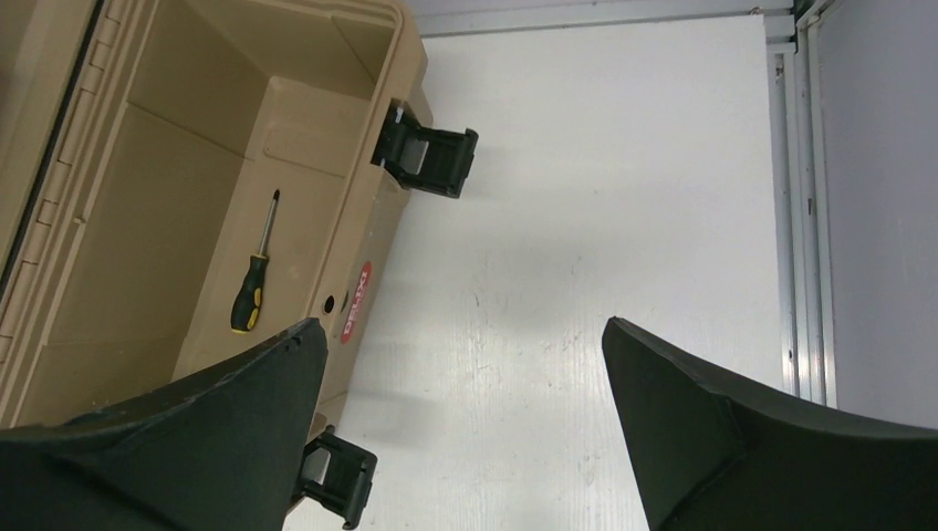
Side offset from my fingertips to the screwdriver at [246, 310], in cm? 23.5 cm left.
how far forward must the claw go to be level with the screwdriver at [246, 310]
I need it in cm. 20.5 cm.
